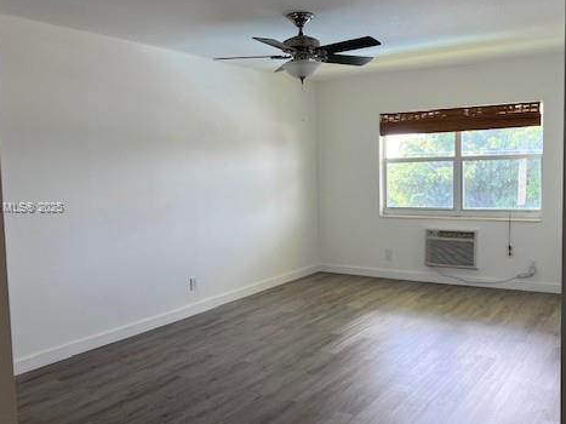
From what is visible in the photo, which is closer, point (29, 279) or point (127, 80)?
point (29, 279)

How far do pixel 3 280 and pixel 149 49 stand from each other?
3.86m

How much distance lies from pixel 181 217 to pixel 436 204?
10.4 ft

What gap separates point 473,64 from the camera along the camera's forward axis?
6.14 metres

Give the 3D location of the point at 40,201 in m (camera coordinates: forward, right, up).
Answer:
(4.03, -1.80, 0.08)

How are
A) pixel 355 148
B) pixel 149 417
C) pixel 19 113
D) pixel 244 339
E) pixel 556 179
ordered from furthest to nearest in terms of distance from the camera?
pixel 355 148, pixel 556 179, pixel 244 339, pixel 19 113, pixel 149 417

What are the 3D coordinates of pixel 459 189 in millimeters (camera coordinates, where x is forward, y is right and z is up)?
(6426, 2091, 265)

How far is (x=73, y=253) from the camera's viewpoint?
14.0 feet

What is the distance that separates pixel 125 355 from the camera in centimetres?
423

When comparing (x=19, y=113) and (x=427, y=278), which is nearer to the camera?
(x=19, y=113)

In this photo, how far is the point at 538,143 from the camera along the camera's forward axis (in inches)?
233

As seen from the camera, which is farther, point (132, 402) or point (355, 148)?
point (355, 148)

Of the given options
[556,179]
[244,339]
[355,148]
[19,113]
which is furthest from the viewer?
[355,148]

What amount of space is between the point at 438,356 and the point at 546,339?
1020mm

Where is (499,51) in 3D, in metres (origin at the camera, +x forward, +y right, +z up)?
(5.57, 2.23, 1.65)

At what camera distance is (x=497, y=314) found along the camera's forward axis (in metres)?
5.16

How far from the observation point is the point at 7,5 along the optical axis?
3.55 m

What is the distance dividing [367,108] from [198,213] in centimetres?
275

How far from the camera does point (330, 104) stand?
23.5ft

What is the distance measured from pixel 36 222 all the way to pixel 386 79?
4.44 m

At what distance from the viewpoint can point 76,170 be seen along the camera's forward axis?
4285mm

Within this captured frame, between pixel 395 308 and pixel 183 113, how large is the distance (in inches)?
112

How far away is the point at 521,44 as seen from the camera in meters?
5.27
